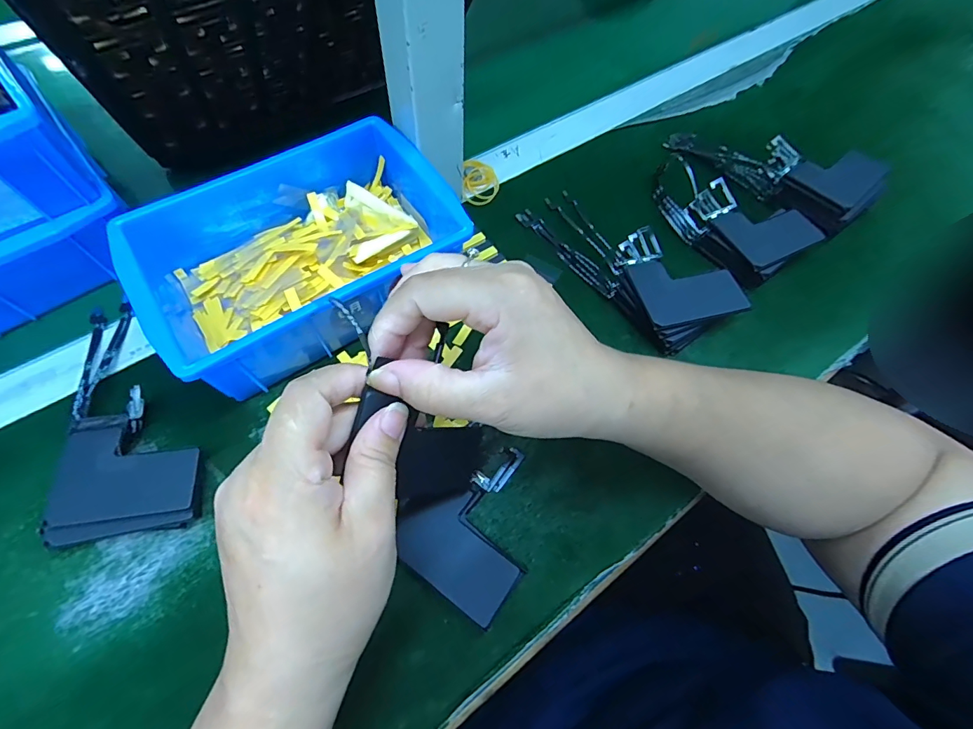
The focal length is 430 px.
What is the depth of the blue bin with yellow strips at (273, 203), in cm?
30.6
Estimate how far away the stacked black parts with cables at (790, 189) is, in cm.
39.5
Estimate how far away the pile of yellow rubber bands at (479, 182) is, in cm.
38.7
